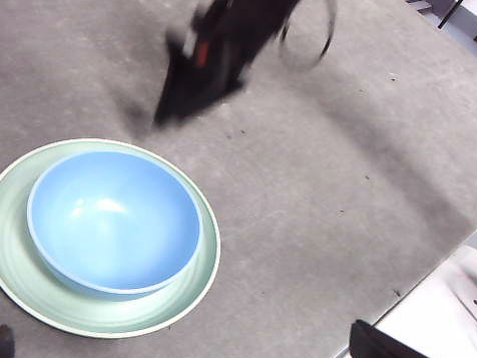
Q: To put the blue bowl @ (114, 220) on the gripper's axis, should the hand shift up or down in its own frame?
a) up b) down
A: b
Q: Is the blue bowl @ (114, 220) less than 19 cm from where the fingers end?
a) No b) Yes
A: a
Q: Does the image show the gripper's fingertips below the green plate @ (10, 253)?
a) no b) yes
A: b
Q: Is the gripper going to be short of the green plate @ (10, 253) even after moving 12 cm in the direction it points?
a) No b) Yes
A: b
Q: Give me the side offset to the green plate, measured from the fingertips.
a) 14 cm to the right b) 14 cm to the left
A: b
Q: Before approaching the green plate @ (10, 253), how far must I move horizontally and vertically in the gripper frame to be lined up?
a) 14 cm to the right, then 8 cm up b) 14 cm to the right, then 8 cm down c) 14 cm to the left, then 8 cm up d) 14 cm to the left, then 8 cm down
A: d
